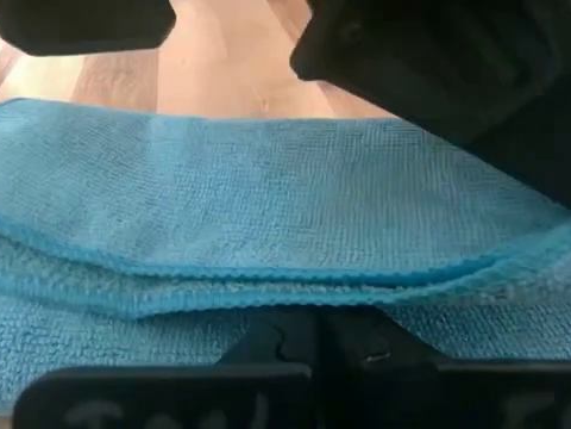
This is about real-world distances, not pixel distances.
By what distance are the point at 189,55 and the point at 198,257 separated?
178 millimetres

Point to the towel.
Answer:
[221, 204]

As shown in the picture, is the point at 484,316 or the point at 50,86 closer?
the point at 484,316

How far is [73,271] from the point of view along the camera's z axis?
9.8 centimetres

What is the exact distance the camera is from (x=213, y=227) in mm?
108

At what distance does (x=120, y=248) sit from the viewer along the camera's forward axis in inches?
3.94

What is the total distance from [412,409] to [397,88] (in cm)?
6.3

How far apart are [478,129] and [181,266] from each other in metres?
0.075

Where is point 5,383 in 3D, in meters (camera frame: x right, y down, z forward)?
(-0.068, 0.041, 0.090)

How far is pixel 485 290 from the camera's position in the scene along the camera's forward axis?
90 millimetres

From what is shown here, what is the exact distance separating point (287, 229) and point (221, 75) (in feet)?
0.458

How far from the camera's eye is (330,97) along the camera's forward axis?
0.196 metres

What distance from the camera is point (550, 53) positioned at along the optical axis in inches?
2.75

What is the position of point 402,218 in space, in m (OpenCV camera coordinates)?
(0.033, 0.001, 0.109)

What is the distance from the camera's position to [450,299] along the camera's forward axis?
0.091m

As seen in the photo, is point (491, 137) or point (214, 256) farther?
point (214, 256)

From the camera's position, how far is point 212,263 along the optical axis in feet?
0.322
